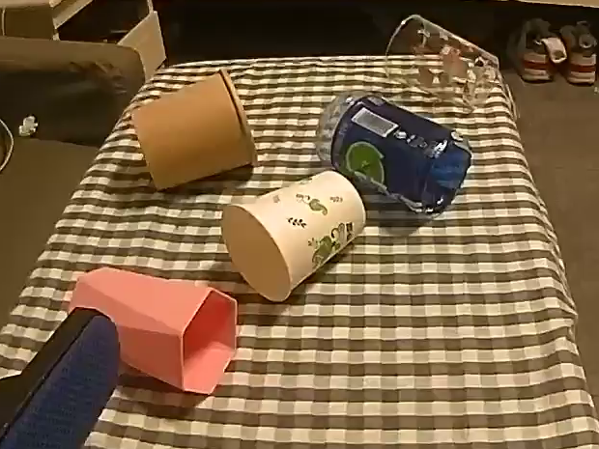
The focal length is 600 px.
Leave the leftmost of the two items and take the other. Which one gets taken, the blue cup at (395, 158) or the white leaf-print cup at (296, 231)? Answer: The blue cup.
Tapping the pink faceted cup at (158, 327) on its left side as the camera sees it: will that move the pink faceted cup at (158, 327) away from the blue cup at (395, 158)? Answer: No.
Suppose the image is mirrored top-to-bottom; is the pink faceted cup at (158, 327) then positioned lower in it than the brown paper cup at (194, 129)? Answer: No.
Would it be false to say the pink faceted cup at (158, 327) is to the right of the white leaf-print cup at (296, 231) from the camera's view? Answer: Yes.
